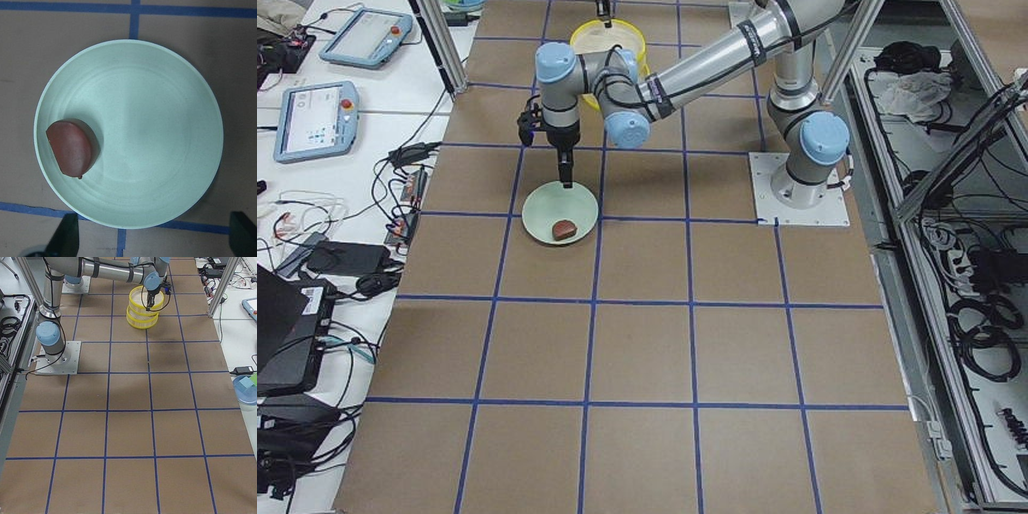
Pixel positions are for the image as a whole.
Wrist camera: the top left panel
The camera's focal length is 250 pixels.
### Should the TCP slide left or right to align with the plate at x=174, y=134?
Right.

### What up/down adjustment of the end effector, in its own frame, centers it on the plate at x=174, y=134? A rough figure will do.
Up: 0.04 metres.

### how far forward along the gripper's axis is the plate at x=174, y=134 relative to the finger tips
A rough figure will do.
0.12 metres.

